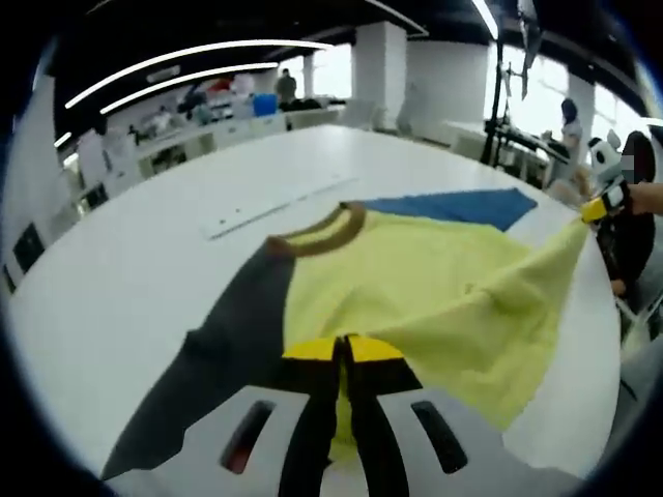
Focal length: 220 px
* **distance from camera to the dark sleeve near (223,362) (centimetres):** 13
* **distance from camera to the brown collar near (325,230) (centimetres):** 26
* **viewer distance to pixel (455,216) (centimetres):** 30
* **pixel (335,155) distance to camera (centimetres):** 54
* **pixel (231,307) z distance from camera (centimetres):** 17
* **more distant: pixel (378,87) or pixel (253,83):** pixel (253,83)
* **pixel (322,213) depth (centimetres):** 30
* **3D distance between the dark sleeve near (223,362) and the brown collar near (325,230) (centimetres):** 18
